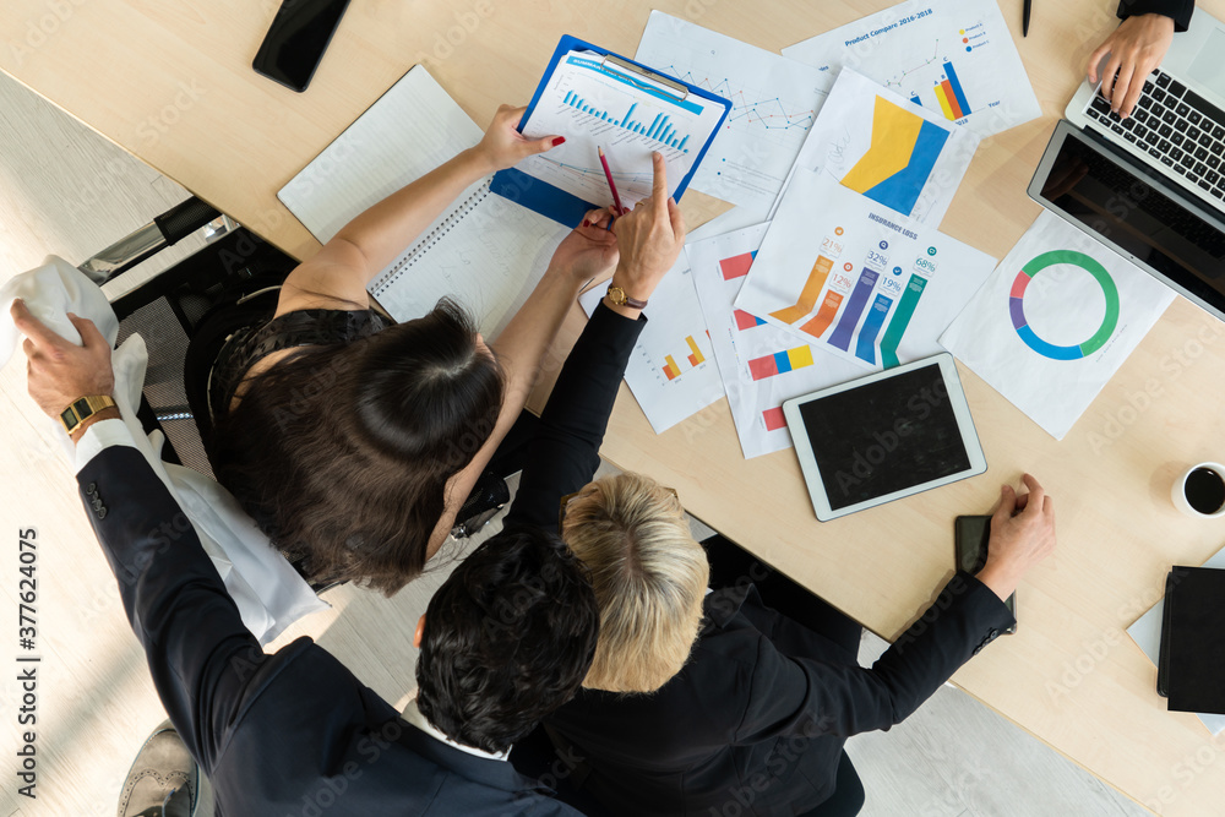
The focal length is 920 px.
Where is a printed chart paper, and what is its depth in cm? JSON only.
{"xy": [859, 276], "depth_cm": 123.3}
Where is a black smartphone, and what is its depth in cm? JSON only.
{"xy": [976, 550], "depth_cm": 122.1}
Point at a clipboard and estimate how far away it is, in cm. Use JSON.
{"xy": [566, 199], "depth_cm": 124.3}
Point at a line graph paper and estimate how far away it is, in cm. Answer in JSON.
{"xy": [752, 99], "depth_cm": 123.4}
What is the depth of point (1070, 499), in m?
1.229
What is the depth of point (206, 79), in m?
1.259
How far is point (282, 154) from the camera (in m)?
1.261
